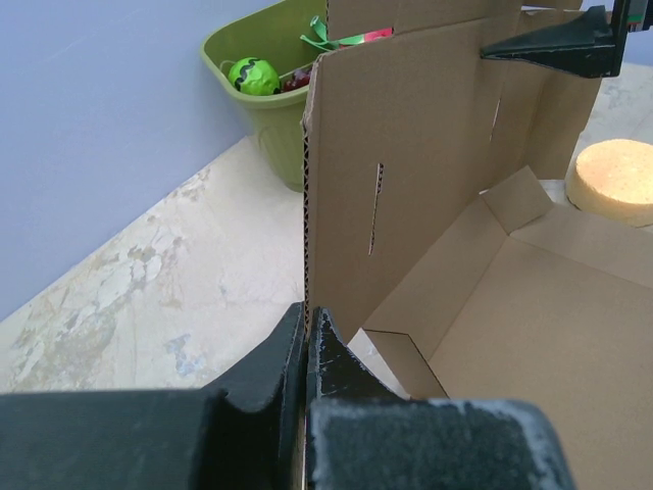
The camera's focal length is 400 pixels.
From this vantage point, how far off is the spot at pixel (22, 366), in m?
~0.486 meters
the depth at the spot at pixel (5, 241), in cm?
~51.1 centimeters
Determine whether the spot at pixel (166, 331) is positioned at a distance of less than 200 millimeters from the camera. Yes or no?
no
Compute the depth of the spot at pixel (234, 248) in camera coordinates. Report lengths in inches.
~21.2 inches
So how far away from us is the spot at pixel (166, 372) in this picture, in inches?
~17.4 inches
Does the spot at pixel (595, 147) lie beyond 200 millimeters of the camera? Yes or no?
yes
